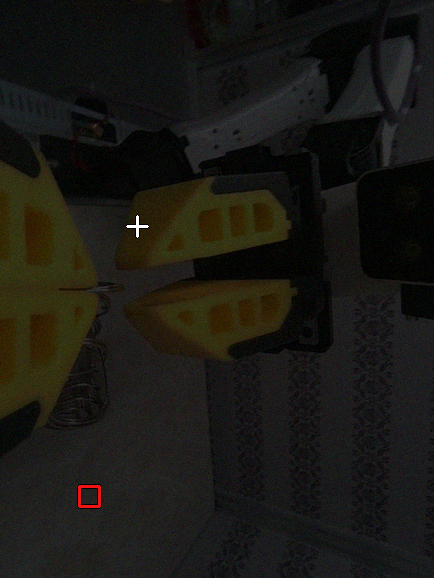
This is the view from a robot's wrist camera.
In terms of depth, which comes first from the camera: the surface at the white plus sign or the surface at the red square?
The surface at the white plus sign
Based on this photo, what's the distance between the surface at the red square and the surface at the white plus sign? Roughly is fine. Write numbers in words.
Fifty-two centimetres
